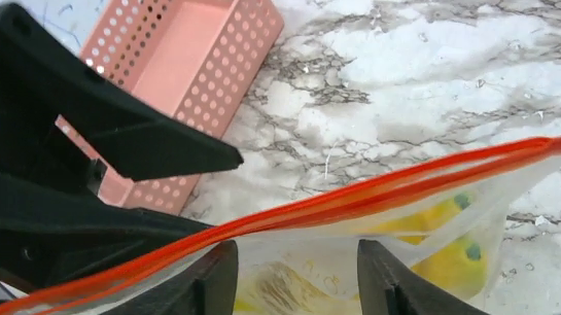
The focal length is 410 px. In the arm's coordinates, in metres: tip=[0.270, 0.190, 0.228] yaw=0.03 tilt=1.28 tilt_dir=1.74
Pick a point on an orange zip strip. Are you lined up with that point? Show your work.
Orange zip strip: pixel (377, 195)
Where the gripper would land if it went straight down: (297, 247)
Gap right in the picture ≈ 0.032 m
Gap up in the picture ≈ 0.013 m
Picture right, in the arm's axes = (cos(yaw), sin(yaw)) = (cos(0.03), sin(0.03)) = (1.000, 0.030)
Picture up, in the arm's axes = (-sin(yaw), cos(yaw)) = (-0.030, 1.000)
Move = gap right × picture right + gap up × picture up = 0.032 × (1.000, 0.030) + 0.013 × (-0.030, 1.000) = (0.032, 0.014) m
New position = tip + move = (0.270, 0.190) + (0.032, 0.014) = (0.302, 0.204) m
Distance to move = √(0.032² + 0.014²) = 0.035 m
Lined up (within 0.02 m)? 0.035 ≥ 0.02, so no
